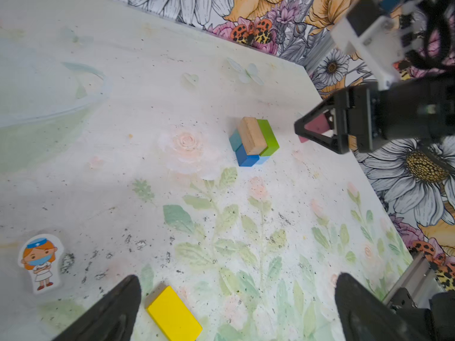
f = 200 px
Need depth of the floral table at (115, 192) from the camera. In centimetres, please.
26.0
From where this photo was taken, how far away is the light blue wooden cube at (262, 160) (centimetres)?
40.0
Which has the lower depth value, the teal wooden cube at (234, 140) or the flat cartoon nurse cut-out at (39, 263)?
flat cartoon nurse cut-out
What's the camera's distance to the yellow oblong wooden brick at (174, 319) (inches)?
8.7
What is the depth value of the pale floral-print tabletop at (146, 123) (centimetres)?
32.6
